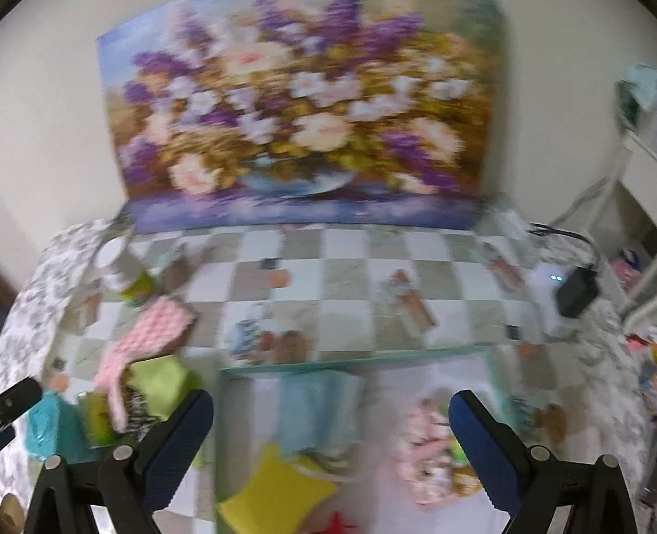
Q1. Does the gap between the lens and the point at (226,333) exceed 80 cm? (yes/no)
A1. No

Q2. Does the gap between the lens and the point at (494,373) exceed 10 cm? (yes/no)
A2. Yes

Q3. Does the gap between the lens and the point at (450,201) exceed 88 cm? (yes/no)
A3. No

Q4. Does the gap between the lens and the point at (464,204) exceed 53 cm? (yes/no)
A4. No

